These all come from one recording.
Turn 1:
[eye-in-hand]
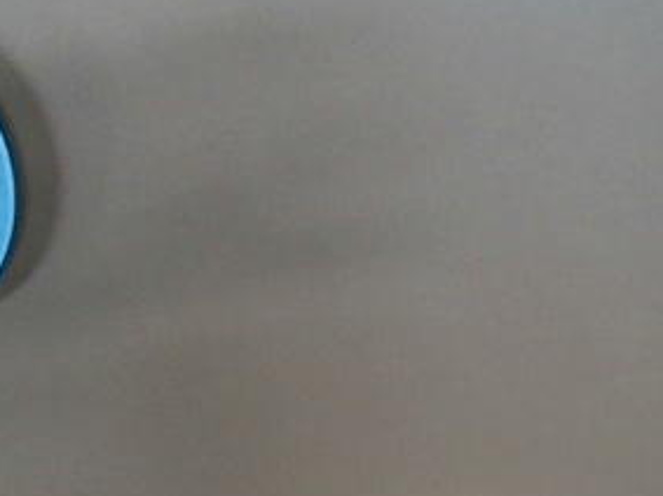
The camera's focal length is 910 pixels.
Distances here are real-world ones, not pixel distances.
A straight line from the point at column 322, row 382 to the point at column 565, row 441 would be 16 cm long.
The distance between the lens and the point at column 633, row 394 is 55 cm.
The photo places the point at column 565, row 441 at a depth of 56 cm.
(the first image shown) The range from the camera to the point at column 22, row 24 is 50 cm.
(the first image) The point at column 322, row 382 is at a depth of 56 cm.
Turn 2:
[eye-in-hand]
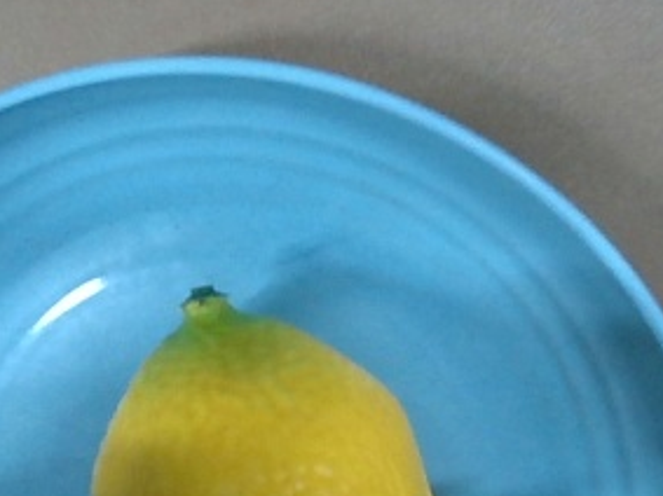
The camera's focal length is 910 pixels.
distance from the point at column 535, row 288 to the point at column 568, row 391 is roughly 2 cm
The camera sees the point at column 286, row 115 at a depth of 16 cm.
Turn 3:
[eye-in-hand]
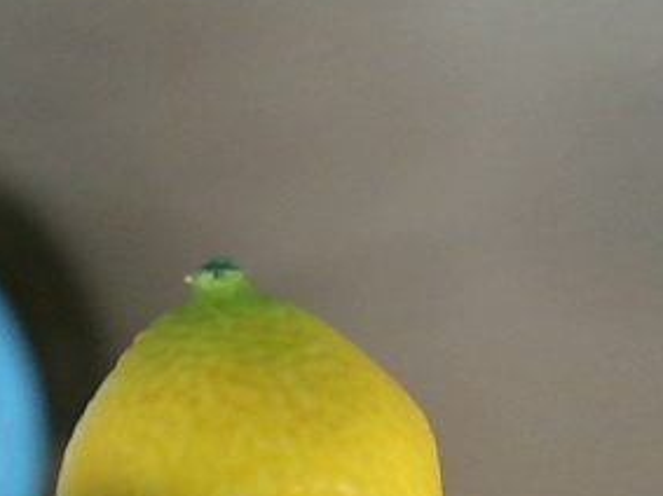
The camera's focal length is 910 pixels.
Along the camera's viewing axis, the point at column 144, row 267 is 30 cm out.
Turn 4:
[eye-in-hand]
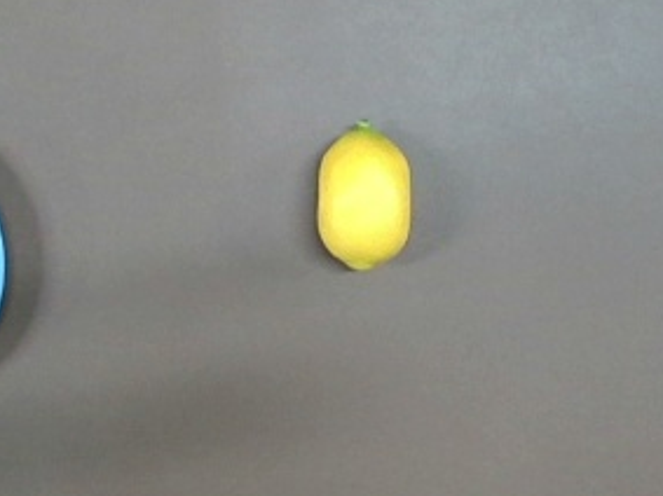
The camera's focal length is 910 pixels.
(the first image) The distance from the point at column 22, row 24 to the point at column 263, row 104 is 14 cm.
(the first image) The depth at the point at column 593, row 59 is 48 cm.
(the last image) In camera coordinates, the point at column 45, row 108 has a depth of 60 cm.
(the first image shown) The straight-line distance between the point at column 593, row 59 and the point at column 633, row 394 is 21 cm.
